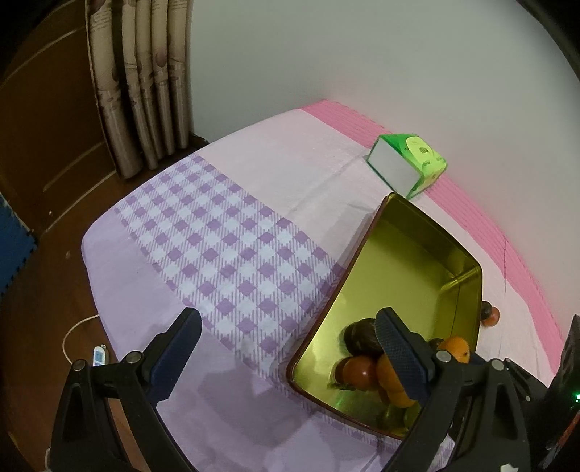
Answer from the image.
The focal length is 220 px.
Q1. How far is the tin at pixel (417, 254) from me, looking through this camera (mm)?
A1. 262 mm

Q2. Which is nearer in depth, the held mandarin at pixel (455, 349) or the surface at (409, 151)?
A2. The held mandarin at pixel (455, 349)

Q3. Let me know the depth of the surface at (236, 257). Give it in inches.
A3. 8.4 in

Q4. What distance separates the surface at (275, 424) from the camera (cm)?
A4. 14.4 cm

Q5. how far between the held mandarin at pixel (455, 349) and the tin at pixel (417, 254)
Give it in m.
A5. 0.150 m

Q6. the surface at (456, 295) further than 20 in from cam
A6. No

